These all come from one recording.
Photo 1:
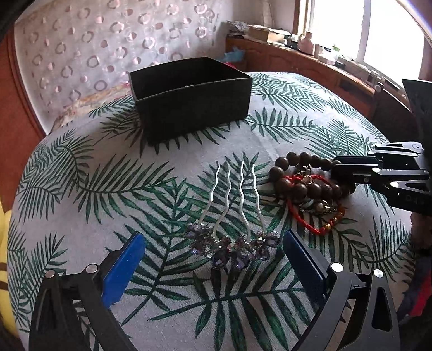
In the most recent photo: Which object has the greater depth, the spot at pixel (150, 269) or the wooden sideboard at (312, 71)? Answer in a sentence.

That would be the wooden sideboard at (312, 71).

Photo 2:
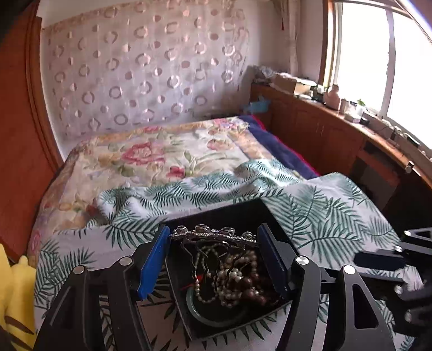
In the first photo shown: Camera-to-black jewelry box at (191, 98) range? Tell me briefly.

Around 15.4 cm.

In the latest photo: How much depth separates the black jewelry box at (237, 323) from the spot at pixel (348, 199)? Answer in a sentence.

It's 15.3 cm deeper.

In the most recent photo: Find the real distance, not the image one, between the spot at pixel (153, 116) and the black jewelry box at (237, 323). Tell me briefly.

Around 195.6 cm.

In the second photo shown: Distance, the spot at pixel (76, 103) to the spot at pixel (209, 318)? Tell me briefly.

Around 208.4 cm, point to point.

